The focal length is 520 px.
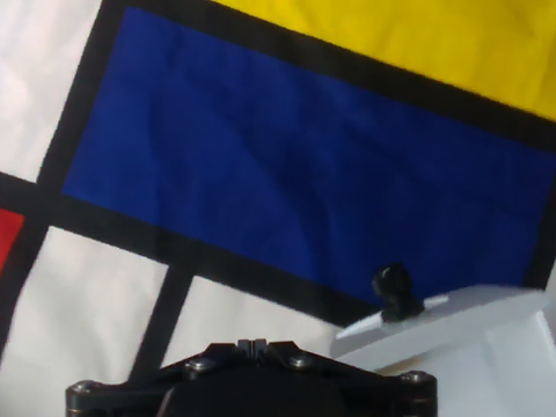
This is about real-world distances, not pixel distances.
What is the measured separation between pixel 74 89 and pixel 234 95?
0.126 metres

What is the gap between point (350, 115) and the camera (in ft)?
1.382

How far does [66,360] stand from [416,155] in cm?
31.4

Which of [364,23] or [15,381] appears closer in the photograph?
[15,381]

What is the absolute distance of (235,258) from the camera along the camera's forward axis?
40.7cm

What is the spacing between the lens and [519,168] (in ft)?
1.397

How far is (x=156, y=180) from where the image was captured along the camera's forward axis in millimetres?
407

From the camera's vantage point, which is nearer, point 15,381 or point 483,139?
point 15,381

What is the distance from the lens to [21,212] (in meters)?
0.399

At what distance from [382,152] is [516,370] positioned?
0.607ft

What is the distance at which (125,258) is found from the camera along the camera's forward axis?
1.316 feet

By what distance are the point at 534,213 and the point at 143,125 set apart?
318mm

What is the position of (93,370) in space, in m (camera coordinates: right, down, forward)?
(-0.139, 0.122, 0.393)

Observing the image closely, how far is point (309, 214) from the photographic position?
1.357 ft

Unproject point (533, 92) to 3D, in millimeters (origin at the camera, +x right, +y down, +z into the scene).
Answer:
(206, -94, 430)

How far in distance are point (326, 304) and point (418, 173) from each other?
128 millimetres

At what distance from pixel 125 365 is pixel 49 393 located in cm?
6.0

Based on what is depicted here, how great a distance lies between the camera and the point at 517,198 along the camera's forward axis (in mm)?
424

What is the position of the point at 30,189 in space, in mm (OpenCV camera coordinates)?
(-191, -15, 401)

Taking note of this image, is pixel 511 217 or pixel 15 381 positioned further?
pixel 511 217

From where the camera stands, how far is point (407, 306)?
13.47 inches
